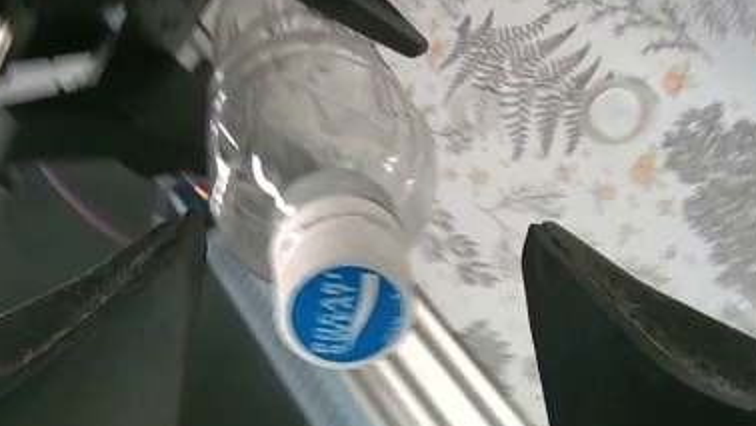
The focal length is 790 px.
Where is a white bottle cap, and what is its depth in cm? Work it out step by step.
Location: (339, 255)
Opposite edges: (333, 197), (349, 366)
Span in the image = √((349 - 333)² + (366 - 197)²) = 170 px
Physical span ≈ 3.6 cm
Depth = focal length · physical span / span in the image = 790 · 3.6 / 170 = 16.7 cm
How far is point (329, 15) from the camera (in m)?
0.252
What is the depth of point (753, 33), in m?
0.465
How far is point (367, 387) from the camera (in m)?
0.565
